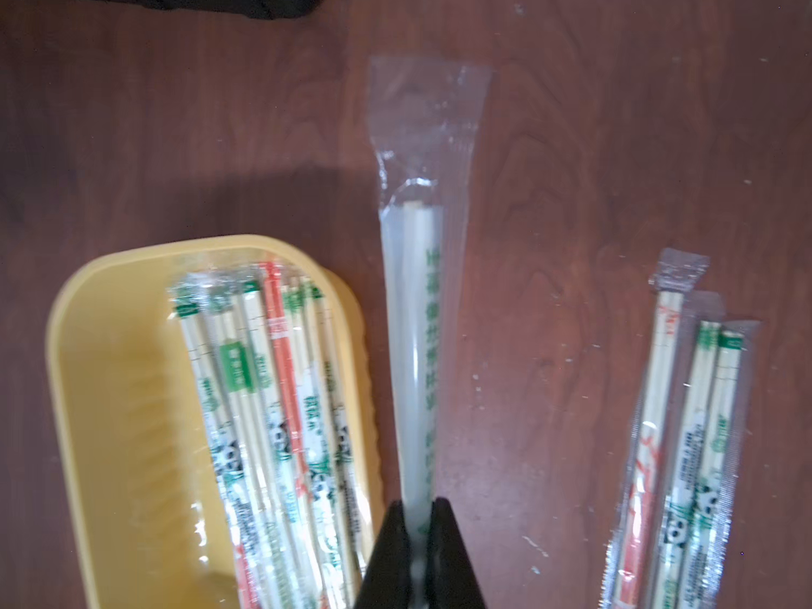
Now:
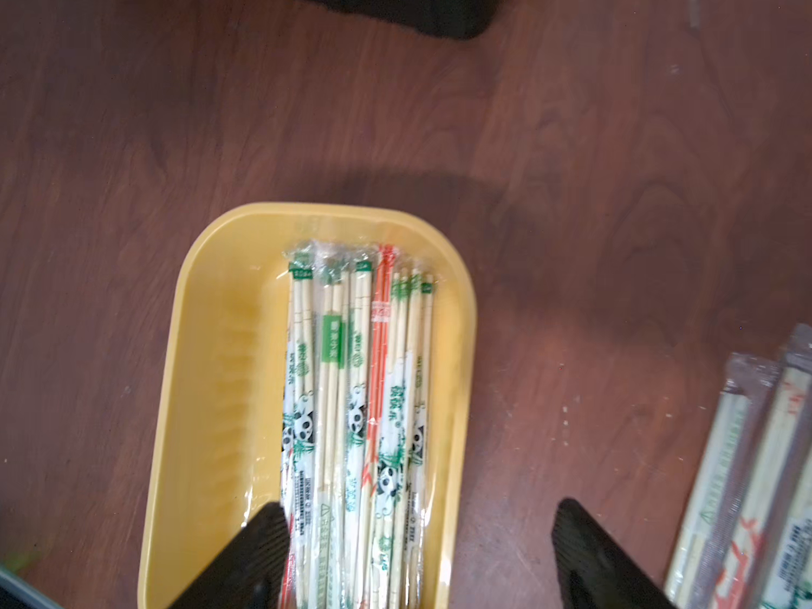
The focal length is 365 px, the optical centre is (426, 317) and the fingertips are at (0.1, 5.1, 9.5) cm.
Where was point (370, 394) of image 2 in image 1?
[286, 410]
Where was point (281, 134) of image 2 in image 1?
[137, 159]
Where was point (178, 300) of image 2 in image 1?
[57, 373]
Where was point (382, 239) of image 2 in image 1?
[258, 257]
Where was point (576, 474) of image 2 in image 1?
[497, 433]
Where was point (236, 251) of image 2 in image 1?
[110, 304]
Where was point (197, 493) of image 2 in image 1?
[141, 544]
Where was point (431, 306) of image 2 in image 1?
[327, 310]
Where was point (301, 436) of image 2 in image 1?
[229, 467]
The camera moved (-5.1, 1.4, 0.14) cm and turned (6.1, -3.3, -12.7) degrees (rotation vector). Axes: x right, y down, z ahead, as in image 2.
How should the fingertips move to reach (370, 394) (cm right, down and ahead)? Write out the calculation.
Match in image 1: (286, 410)
Lens distortion: small
With the camera's turn undone = (286, 410) rotated by (-6.1, 3.3, 12.7) degrees = (285, 418)
Disparity in x = 285 - 370 = -85 px
Pixels from centre = 285 - 426 = -141 px
Depth = (focal length * move right - pixels from centre * move ahead) / disparity = (365 * (-5.1) - (-141) * 0.14) / (-85) = (-1861.5 - (-19.74)) / (-85) = -1841.76 / (-85) = 21.7 cm
Right of the camera ~ -3.4 cm
Down from the camera ~ 4.3 cm
Offset = (right, down, depth) - fingertips = (-3.4, 4.3, 21.7) - (0.1, 5.1, 9.5) = (-3.5, -0.8, 12.2) cm
Between the fingers? no
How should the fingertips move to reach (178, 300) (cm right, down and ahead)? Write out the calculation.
Match in image 1: (57, 373)
Lens distortion: small
With the camera's turn undone = (57, 373) rotated by (-6.1, 3.3, 12.7) degrees = (87, 332)
Disparity in x = 87 - 178 = -91 px
Pixels from centre = 87 - 426 = -339 px
Depth = (focal length * move right - pixels from centre * move ahead) / disparity = (365 * (-5.1) - (-339) * 0.14) / (-91) = (-1861.5 - (-47.46)) / (-91) = -1814.04 / (-91) = 19.9 cm
Right of the camera = (x - centre x) * depth / focal length = (178 - 426) * 19.9 / 365 = -13.5 cm
Down from the camera = (y - centre y) * depth / focal length = (300 - 317) * 19.9 / 365 = -0.9 cm
Offset = (right, down, depth) - fingertips = (-13.5, -0.9, 19.9) - (0.1, 5.1, 9.5) = (-13.6, -6.0, 10.4) cm
Between the fingers? no
